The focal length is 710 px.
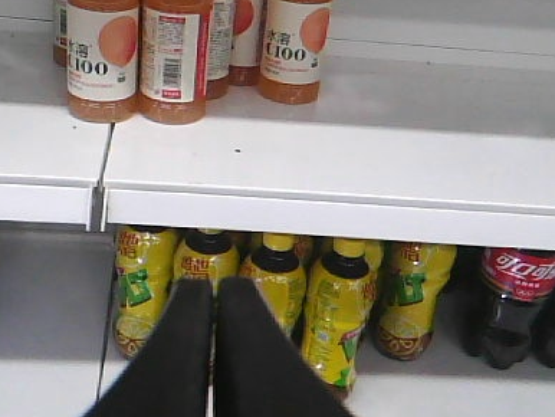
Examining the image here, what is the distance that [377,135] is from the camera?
68.2cm

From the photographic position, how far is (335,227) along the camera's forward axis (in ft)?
1.90

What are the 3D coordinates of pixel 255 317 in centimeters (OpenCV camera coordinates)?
(-0.3, 1.5, 10.3)

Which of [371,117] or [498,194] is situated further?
[371,117]

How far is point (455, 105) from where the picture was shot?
769 mm

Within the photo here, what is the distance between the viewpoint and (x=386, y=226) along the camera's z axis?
1.912 feet

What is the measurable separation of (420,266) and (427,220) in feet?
0.70

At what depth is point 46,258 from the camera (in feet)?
3.05

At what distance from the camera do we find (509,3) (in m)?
0.86

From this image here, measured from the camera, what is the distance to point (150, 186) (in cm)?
55.0

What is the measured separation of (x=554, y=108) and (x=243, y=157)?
0.38 meters

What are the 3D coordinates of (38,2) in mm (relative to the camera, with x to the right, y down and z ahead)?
(-276, -239, 791)

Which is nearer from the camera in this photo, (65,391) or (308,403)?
(308,403)

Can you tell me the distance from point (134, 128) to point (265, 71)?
0.533 ft

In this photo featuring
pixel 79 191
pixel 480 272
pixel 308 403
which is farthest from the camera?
pixel 480 272

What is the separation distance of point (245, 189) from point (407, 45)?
1.320 ft

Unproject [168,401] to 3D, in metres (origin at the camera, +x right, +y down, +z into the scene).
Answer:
(-0.012, 0.021, 0.080)

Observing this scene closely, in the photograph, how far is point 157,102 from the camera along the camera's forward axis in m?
0.63

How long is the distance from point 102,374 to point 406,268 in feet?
1.14

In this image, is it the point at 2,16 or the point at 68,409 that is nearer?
the point at 68,409

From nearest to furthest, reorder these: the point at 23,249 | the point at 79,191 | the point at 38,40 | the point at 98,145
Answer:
1. the point at 79,191
2. the point at 98,145
3. the point at 38,40
4. the point at 23,249

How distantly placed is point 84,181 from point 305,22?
272 mm

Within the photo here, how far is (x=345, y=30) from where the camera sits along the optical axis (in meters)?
0.85
